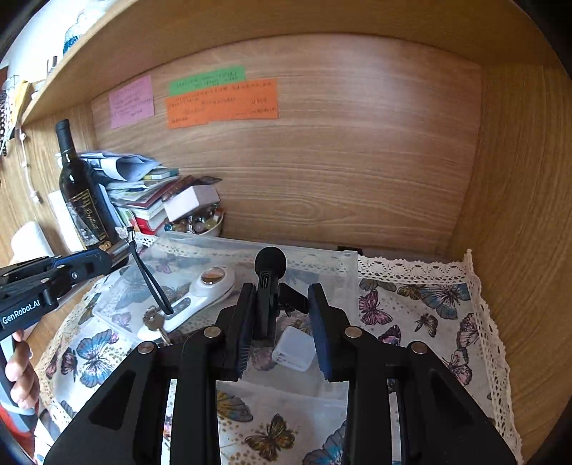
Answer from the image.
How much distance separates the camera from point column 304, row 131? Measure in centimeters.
Roughly 29.2 cm.
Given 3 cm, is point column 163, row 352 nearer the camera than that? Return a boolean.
False
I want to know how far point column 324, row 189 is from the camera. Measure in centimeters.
Roughly 33.6 cm.
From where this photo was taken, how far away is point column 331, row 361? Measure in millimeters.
Roughly 67 mm.
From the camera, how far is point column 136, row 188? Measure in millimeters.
Roughly 300 mm.
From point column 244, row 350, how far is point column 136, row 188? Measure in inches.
Roughly 13.3 in.
